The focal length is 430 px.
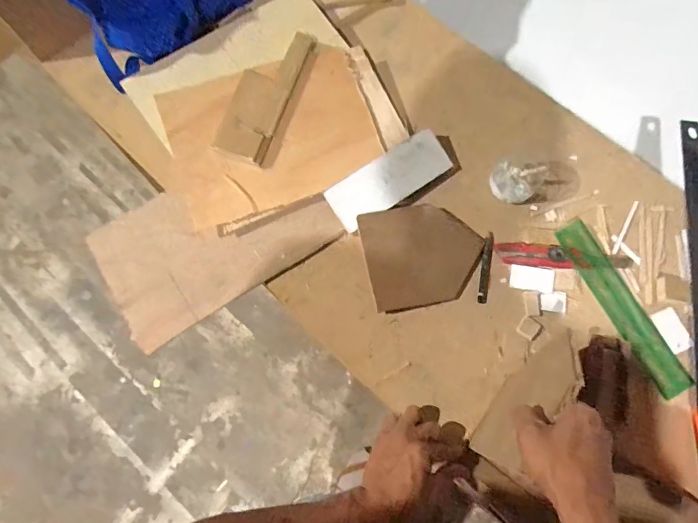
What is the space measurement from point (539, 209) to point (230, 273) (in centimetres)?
44.2

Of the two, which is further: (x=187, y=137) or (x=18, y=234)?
(x=18, y=234)

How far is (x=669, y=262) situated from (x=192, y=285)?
646mm

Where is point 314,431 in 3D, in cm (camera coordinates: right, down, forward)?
(-9.6, 47.5, 120.9)

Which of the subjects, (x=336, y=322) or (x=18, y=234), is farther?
(x=18, y=234)

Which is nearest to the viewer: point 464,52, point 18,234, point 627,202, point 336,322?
point 336,322

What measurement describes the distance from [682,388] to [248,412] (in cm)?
105.2

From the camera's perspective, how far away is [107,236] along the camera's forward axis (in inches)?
22.60

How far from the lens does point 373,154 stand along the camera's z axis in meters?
0.621

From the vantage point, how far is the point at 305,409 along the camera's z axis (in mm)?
1257

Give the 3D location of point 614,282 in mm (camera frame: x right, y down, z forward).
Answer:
(358, 29, 584)

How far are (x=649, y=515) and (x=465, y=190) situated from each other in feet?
1.469

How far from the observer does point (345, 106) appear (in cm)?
62.4

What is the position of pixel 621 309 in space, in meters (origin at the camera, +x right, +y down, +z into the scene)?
(0.363, 0.064, 0.577)

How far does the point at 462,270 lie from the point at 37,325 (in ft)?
4.018

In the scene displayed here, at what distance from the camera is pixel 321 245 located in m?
0.593

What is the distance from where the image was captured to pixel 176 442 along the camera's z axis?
118.6 centimetres

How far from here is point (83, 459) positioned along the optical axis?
3.876 feet

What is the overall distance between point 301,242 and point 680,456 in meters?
0.537

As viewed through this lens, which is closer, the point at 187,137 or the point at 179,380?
the point at 187,137

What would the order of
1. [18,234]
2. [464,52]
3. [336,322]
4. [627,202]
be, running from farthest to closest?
[18,234], [464,52], [627,202], [336,322]

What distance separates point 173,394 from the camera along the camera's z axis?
1228mm

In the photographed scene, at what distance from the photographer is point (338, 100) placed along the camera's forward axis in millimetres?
623
